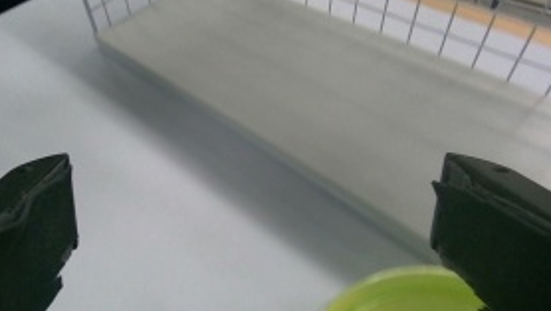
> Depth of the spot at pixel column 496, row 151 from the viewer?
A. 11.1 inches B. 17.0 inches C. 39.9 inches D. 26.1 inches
A
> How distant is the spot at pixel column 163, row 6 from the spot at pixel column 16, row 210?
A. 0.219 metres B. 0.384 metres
B
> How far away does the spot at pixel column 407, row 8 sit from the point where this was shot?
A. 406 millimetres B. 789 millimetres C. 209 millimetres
A
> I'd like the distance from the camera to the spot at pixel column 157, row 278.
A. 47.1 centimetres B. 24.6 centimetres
B
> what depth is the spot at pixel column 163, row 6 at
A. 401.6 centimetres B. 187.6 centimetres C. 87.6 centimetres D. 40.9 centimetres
D
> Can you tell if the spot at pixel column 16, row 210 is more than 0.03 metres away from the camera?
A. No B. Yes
B
